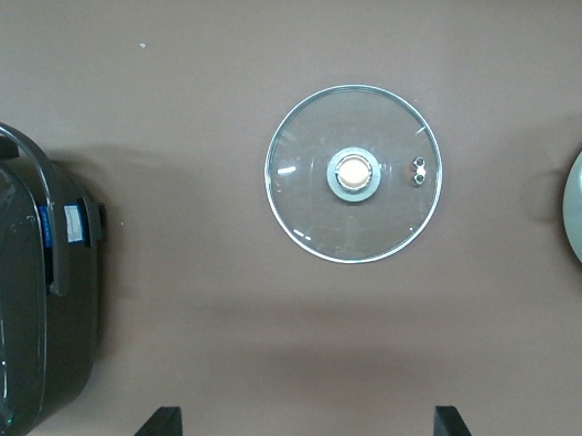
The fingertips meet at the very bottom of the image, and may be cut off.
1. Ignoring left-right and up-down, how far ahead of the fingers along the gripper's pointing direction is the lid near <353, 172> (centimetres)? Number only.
40.3
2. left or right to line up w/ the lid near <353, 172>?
right
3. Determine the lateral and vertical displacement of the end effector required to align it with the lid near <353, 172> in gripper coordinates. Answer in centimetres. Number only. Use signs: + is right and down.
3.1, -13.4
